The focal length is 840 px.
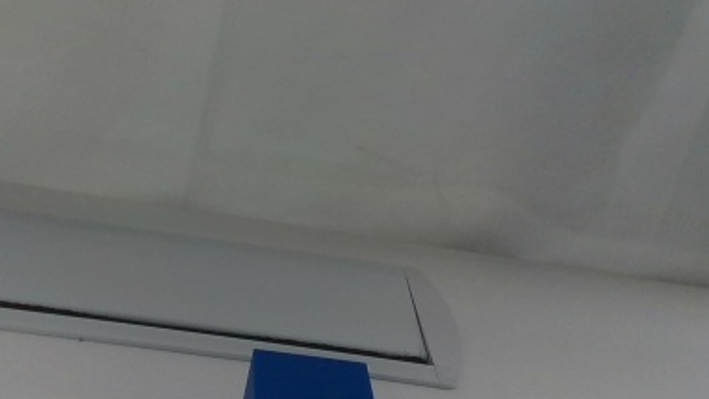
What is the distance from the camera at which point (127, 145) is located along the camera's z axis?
543 mm

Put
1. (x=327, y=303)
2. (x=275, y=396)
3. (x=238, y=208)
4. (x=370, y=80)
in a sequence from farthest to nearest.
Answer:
(x=238, y=208), (x=370, y=80), (x=327, y=303), (x=275, y=396)

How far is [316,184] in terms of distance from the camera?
22.57 inches

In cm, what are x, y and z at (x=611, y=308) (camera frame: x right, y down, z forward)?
(16.8, 7.2, 57.1)

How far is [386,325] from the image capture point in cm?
48.7

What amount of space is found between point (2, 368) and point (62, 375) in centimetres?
2.7

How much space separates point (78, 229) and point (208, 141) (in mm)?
103

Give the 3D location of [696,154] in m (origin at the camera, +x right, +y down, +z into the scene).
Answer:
(0.231, -0.031, 0.592)

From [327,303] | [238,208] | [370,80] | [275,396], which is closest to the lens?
[275,396]

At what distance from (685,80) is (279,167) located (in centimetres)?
27.0

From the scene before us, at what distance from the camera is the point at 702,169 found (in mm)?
599

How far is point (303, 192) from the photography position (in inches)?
22.62

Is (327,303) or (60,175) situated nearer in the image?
(327,303)

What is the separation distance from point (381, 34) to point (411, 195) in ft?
0.393

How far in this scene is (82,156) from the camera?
1.787 ft

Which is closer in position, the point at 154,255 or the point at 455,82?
the point at 154,255

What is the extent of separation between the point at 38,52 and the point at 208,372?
0.775 ft

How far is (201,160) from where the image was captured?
0.554 meters

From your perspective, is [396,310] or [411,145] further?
[411,145]

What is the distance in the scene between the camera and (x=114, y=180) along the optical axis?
55.5 cm

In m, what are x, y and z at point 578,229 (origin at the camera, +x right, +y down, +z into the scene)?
(0.158, 0.021, 0.613)

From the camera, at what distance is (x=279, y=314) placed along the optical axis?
47.0 centimetres

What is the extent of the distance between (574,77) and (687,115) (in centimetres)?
8.5
